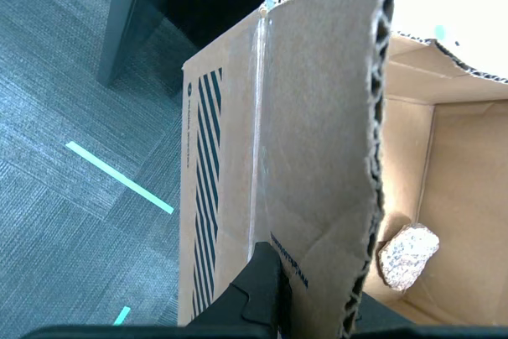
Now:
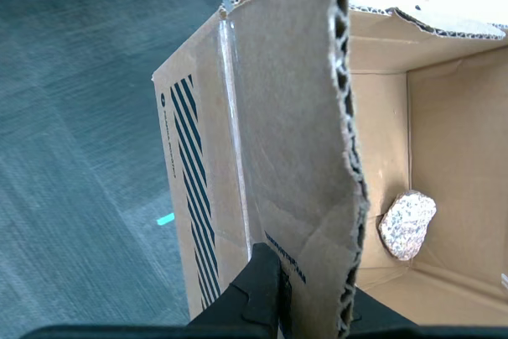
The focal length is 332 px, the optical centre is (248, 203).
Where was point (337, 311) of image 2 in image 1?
on the gripper
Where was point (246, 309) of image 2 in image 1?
on the gripper
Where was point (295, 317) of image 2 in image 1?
on the gripper
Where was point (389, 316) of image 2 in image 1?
on the gripper
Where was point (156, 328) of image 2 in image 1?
on the gripper
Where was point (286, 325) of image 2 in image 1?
on the gripper
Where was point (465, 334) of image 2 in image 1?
on the gripper
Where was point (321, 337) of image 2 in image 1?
on the gripper
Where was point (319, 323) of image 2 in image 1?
on the gripper
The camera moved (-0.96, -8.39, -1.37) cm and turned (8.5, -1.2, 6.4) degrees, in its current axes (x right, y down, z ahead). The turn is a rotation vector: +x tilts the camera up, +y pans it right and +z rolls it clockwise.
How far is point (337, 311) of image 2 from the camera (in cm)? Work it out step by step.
In image 1: it moves with the camera, so can't triangulate
Depth by eye ≈ 6.0 cm
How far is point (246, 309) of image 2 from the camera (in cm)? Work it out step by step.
In image 1: it moves with the camera, so can't triangulate
Depth by eye ≈ 6.2 cm
